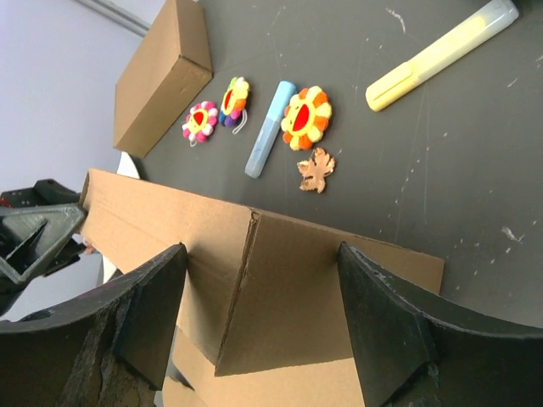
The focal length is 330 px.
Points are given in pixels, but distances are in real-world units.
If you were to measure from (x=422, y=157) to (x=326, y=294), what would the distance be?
16.9cm

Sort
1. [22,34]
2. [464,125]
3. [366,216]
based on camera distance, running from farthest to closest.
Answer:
[22,34] → [366,216] → [464,125]

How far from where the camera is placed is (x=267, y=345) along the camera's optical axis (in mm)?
135

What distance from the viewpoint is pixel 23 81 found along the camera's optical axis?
68.9 cm

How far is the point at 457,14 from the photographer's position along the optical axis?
267 mm

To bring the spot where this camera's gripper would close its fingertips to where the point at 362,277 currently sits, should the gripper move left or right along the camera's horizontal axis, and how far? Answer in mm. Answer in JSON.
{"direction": "right", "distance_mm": 34}

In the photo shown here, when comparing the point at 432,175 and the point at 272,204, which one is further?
the point at 272,204

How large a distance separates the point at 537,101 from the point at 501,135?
0.091 feet

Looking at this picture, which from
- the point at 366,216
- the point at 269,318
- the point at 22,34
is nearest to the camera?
the point at 269,318

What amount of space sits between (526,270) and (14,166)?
0.86 meters

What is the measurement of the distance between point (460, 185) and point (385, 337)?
0.632ft

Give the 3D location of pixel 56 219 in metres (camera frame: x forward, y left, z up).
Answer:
(0.289, 0.189, -0.011)

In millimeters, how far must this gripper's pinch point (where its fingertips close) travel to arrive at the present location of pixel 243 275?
28

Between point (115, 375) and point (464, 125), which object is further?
point (464, 125)

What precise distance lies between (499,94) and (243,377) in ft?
1.16

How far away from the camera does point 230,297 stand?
4.81 inches

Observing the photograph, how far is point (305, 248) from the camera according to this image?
0.14 meters

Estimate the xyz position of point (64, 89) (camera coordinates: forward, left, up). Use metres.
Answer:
(0.739, 0.464, 0.263)

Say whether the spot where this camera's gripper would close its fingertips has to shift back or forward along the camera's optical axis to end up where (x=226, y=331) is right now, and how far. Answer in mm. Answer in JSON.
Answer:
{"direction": "back", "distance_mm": 28}

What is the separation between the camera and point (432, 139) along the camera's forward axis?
0.26 m

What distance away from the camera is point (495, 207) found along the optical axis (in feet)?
0.73

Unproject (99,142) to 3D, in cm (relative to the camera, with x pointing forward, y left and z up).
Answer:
(79.6, 41.4, 15.3)

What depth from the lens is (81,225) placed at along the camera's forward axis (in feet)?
0.96

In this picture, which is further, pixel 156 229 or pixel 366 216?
pixel 366 216

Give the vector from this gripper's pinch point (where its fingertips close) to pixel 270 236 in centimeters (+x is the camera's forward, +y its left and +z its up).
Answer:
(-2.2, -0.3, 0.9)

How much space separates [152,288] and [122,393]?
2.9 cm

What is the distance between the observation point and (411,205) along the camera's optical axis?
266mm
